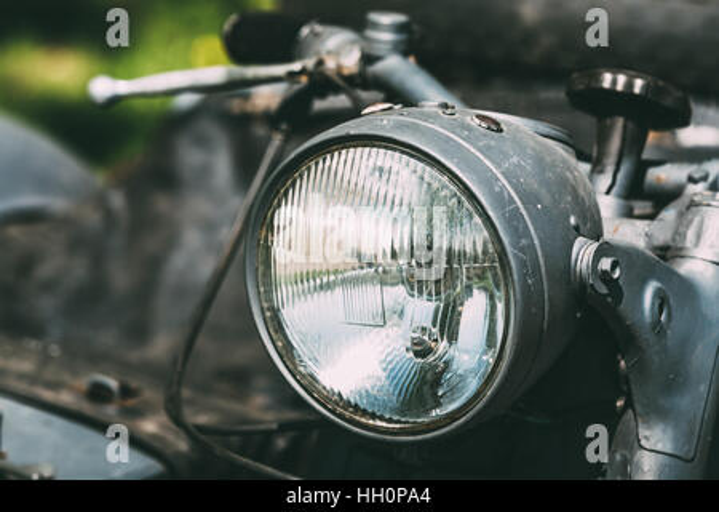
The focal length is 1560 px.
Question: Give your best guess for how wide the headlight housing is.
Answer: 0.194 metres

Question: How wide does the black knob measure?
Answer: 0.078 metres

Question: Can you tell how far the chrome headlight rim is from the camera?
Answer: 0.887 metres

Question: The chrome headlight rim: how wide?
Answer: 0.184 metres

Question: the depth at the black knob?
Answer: 1.033 metres

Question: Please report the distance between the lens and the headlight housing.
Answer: 0.926 metres

